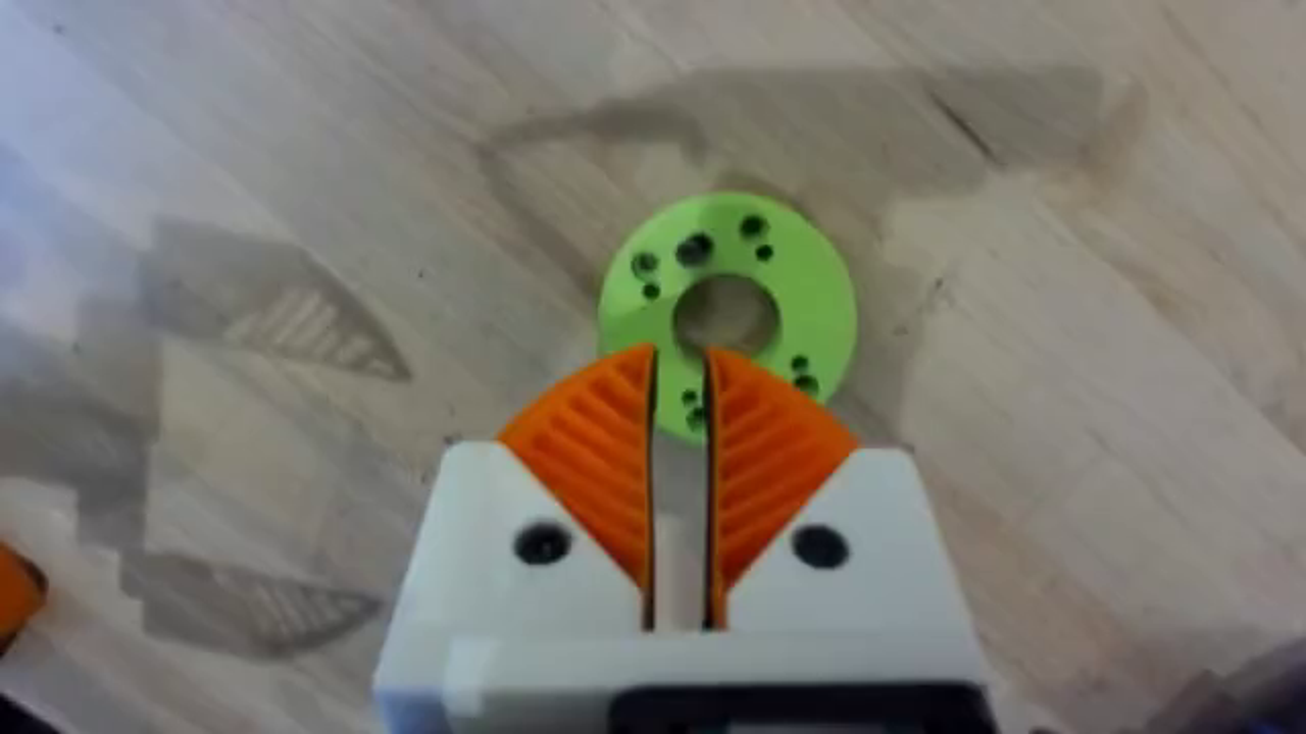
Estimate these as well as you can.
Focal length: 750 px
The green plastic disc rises 1.5 inches from the work surface.
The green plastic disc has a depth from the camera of 9.8 inches.
